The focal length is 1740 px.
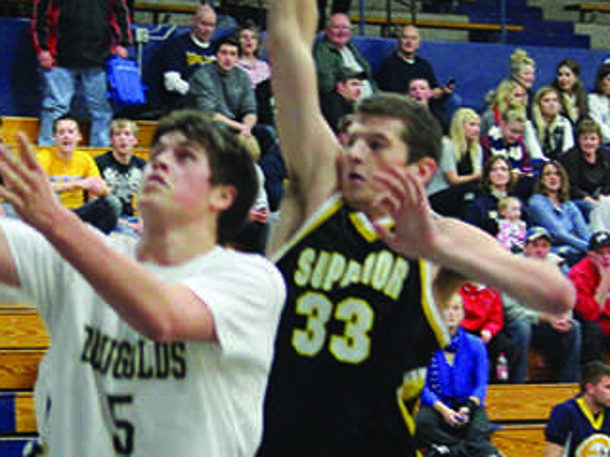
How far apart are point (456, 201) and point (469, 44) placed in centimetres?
629

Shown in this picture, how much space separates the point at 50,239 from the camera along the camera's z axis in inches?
119

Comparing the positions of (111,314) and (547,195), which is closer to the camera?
(111,314)

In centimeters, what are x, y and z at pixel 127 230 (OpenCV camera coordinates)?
(-105, 1, 1029)

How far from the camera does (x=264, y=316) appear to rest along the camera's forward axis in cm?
343

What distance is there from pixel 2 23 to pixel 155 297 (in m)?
10.8

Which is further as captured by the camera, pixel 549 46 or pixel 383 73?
pixel 549 46

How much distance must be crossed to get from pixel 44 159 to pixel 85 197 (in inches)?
16.5

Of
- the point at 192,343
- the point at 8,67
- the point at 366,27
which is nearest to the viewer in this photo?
the point at 192,343

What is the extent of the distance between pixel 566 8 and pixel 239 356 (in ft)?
50.6

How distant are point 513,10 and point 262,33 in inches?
210

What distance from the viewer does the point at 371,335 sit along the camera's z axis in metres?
3.82

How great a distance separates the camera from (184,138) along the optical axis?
3597mm

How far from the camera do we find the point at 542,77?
1574 centimetres

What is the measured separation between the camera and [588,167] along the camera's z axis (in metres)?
13.2

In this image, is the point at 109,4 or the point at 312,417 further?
the point at 109,4

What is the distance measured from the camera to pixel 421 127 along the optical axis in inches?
158

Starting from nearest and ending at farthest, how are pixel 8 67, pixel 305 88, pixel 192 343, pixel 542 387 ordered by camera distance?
1. pixel 192 343
2. pixel 305 88
3. pixel 542 387
4. pixel 8 67

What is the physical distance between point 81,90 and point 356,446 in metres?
9.35

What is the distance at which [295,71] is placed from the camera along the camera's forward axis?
4034mm

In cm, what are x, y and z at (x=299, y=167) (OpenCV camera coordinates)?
(-1, -14, 406)

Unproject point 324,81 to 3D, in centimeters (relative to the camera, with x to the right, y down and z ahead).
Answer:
(14, -109, 1307)

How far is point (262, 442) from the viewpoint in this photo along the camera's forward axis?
3.80 m
